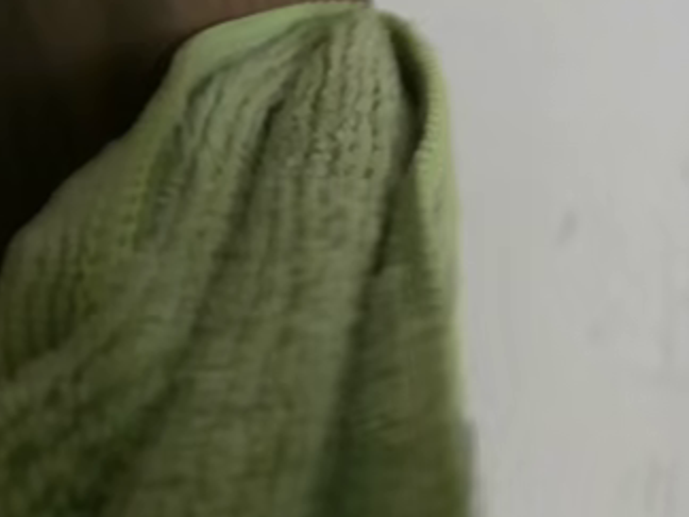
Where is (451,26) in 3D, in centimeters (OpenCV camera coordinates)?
(3.0, -6.3, 19.0)

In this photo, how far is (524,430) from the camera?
25.2 cm

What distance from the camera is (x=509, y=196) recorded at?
208mm

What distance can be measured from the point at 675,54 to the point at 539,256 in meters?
0.071

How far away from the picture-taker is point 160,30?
134mm

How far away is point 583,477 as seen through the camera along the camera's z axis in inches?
10.12

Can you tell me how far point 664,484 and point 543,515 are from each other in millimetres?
50

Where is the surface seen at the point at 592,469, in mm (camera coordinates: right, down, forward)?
(96, 81, 255)

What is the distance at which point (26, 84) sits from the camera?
0.366ft

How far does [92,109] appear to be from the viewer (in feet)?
0.403

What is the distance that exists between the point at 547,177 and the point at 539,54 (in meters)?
0.037

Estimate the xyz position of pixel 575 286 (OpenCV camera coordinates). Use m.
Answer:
(0.076, 0.009, 0.222)

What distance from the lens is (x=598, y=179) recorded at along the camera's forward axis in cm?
20.3

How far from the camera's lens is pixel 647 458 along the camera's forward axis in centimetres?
24.8

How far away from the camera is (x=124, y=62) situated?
0.128m

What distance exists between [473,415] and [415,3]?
0.145 metres

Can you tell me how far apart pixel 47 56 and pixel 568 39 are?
0.131 metres

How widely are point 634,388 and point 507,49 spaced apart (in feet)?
0.421
